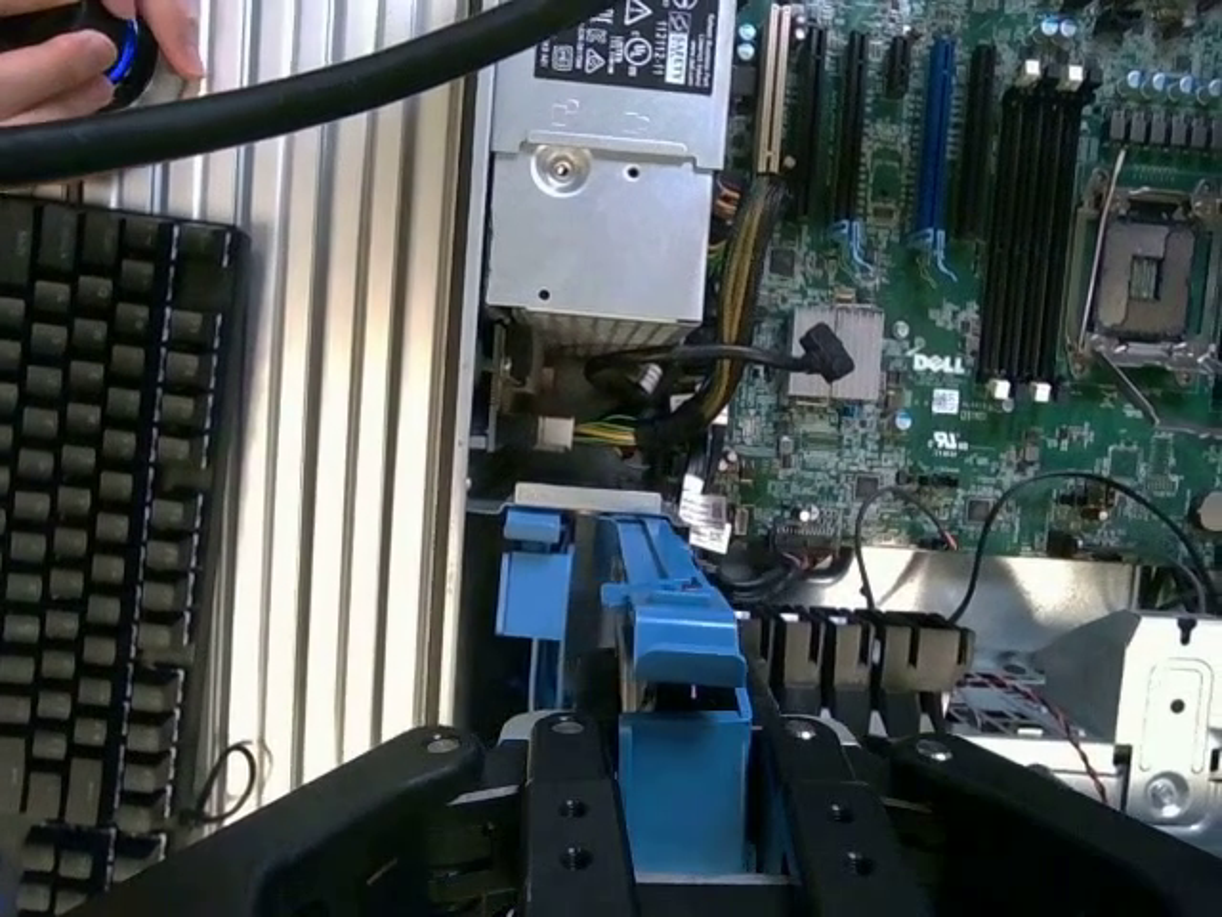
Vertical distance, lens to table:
38.3 cm
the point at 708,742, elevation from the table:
27.3 cm
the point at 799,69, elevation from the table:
1.8 cm
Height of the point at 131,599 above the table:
3.4 cm
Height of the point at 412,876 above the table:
29.1 cm
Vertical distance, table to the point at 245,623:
0.0 cm
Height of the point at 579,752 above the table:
28.5 cm
